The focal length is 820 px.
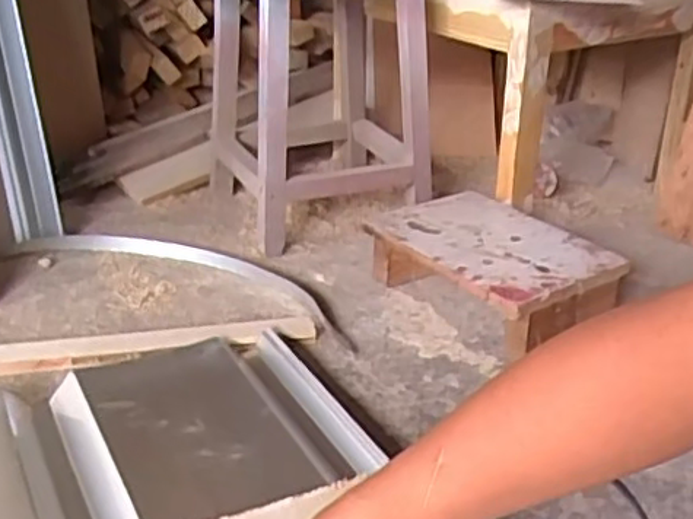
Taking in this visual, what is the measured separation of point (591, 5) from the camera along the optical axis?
47.78 inches

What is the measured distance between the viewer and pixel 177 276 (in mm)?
1277

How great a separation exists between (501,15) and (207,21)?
0.778 metres

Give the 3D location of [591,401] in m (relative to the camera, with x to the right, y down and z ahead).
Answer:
(0.122, 0.071, 0.403)

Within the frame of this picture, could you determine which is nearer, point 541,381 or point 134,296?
point 541,381

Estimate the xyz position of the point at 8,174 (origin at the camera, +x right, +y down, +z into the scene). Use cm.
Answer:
(-53.9, -13.6, 133.8)

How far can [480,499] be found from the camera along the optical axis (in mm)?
438

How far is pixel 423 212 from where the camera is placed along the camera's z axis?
121.7cm

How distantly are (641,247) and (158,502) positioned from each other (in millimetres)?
1017

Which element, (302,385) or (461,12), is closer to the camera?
(302,385)

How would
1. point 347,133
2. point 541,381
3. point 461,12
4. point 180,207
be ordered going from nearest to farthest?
point 541,381, point 461,12, point 180,207, point 347,133

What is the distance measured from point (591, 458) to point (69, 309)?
0.924 m

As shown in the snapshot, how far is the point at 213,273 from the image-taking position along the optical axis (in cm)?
128.2

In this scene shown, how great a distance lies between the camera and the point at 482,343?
1.107 m

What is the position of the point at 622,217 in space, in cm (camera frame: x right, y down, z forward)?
(51.1, -7.7, 150.4)

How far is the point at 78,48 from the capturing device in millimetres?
1709

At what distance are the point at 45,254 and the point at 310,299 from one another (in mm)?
439

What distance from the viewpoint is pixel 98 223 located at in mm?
1414

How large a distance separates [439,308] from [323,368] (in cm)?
24.8

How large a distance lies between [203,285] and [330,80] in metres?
0.756

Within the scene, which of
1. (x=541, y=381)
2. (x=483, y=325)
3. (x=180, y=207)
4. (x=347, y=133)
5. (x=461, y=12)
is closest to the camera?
(x=541, y=381)

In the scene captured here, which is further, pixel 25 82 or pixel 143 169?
pixel 143 169

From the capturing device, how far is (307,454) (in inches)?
32.91
